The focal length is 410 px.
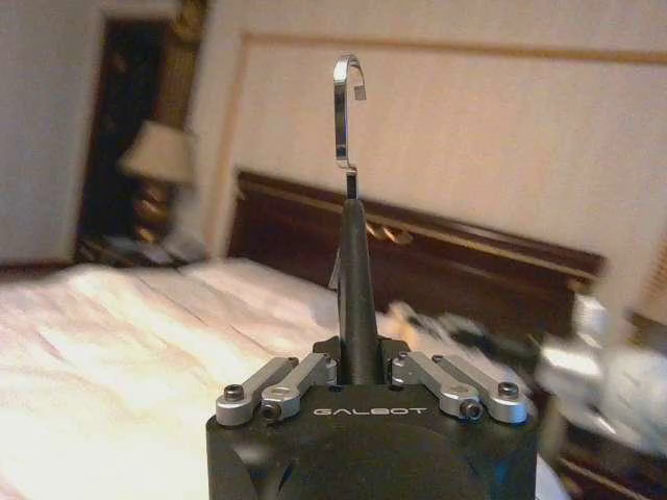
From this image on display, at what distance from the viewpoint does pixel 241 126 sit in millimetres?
2528

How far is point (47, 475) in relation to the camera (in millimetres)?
702

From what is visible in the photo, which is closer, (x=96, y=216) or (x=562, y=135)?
(x=562, y=135)

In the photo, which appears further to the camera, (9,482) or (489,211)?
(489,211)

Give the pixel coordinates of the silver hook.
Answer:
(341, 104)

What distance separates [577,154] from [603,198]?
208 mm

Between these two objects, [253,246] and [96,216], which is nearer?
[253,246]

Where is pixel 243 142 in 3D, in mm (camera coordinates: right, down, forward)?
(-575, -700, 2520)

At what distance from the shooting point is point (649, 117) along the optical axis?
5.186 feet

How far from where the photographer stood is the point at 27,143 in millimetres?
3008

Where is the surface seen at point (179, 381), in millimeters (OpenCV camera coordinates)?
(-416, 334, 1082)

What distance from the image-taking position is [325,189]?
2243 millimetres

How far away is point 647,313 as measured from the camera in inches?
55.04

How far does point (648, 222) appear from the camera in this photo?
1.585 meters

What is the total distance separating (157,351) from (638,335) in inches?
69.33

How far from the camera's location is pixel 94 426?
0.842 metres

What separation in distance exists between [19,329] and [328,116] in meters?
1.701

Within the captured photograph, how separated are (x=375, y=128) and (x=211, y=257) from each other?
1334mm
